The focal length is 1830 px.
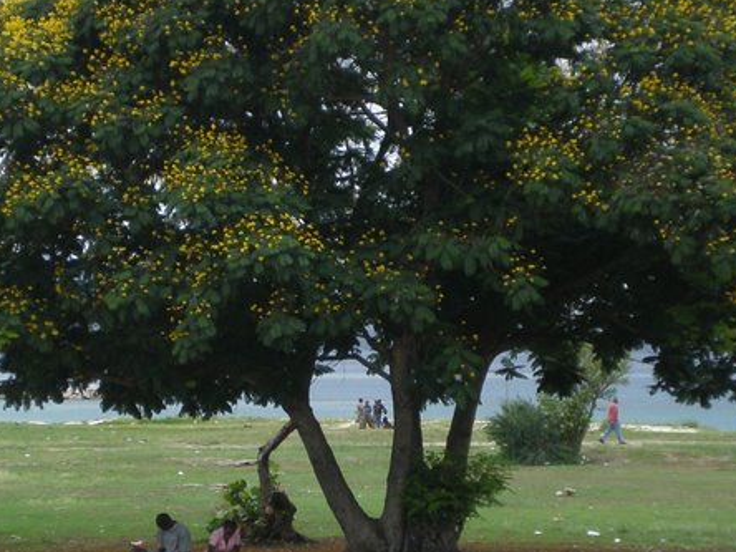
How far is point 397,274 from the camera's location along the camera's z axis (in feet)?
68.3

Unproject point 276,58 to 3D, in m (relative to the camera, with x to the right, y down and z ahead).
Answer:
(-1.09, -2.58, 21.70)

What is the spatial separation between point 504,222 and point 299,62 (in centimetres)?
299

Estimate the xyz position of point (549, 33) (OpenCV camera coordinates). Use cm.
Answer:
(204, -272, 2057)

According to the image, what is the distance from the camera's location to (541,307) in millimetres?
23577

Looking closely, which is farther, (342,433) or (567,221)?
(342,433)

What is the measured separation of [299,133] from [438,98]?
6.50ft

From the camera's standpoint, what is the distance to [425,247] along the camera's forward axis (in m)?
20.8

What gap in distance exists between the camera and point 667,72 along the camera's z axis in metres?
20.6

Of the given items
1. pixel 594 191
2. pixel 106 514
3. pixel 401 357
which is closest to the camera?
pixel 594 191

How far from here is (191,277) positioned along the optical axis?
67.3 feet

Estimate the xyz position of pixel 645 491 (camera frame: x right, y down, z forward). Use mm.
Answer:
(6597, 5120, 43639)

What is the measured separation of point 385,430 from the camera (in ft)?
242

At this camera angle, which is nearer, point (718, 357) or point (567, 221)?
point (567, 221)

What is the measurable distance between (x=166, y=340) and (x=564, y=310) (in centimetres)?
567

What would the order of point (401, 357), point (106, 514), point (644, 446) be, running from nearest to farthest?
point (401, 357), point (106, 514), point (644, 446)

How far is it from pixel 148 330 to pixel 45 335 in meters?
1.33

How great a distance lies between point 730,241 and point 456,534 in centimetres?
718

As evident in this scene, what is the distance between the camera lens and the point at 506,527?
33218 mm

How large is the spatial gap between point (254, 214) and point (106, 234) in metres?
2.11

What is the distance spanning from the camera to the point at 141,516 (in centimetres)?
3594

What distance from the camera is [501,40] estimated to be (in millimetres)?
21119
